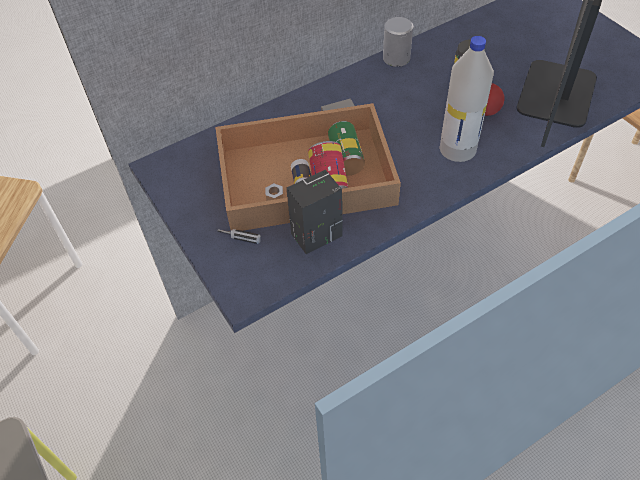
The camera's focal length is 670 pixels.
**camera to the box at (x=315, y=211) distance pls
Use meters.**
1.3

**Identify whichever of the screwdriver at (x=243, y=236) and the surface at (x=482, y=232) lies farther from the camera.**
surface at (x=482, y=232)

**the depth at the can at (x=348, y=146)? Use meters.**
1.5

**The surface at (x=462, y=407) closer than the surface at (x=620, y=126)? Reply YES or NO.**
YES.

**Guess how far the surface at (x=469, y=130) is from the lens. Use meters.**
1.5

